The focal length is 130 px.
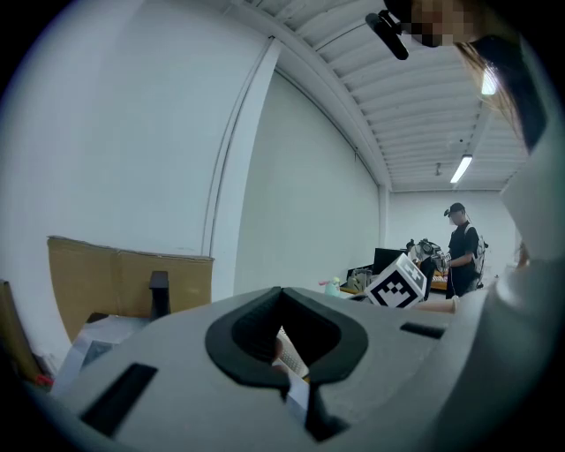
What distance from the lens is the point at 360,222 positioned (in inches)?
82.41

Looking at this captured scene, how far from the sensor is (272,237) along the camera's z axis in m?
0.868

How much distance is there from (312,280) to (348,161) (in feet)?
5.714

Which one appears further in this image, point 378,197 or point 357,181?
point 378,197

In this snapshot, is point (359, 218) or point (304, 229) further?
point (359, 218)

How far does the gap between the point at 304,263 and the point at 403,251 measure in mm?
1284

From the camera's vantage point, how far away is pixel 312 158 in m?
1.169

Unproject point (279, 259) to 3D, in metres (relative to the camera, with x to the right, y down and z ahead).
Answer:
(-0.020, 0.259, 0.910)

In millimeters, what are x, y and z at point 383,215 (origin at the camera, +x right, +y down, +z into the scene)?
(2811, -205, 3163)

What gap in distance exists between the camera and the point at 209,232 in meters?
0.437

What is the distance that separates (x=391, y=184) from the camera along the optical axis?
363.0 cm

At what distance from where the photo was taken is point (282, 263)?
0.928 meters

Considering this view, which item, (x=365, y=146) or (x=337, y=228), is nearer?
(x=337, y=228)

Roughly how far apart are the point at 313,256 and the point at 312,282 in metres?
0.265

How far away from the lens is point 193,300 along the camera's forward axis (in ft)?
1.193

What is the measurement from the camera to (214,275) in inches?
16.82

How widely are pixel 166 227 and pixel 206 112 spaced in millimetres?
478

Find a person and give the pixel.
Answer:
(461, 250)
